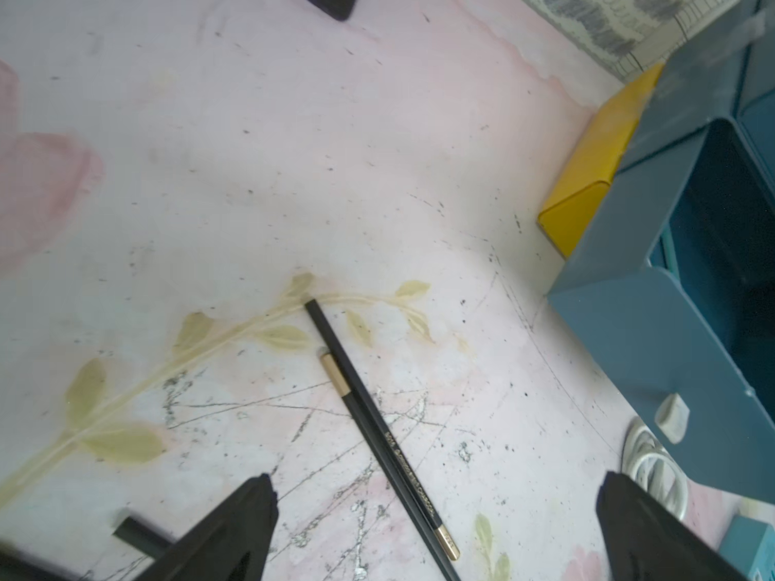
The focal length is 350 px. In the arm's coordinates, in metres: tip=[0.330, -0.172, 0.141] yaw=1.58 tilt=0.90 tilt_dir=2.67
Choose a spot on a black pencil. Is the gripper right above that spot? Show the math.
Black pencil: pixel (380, 437)
Where the gripper would land: (328, 454)
Error right in the picture ≈ 0.029 m
Error up in the picture ≈ 0.009 m
Picture right, in the arm's axes = (cos(yaw), sin(yaw)) = (cos(1.58), sin(1.58)) = (-0.009, 1.000)
Picture up, in the arm's axes = (-sin(yaw), cos(yaw)) = (-1.000, -0.009)
Move = error right × picture right + error up × picture up = 0.029 × (-0.009, 1.000) + 0.009 × (-1.000, -0.009) = (-0.009, 0.029) m
Target = tip + move = (0.330, -0.172) + (-0.009, 0.029) = (0.321, -0.143) m
Length of the move = √((-0.009)² + 0.029²) = 0.030 m
Lined up (within 0.02 m)? 0.030 ≥ 0.02, so no
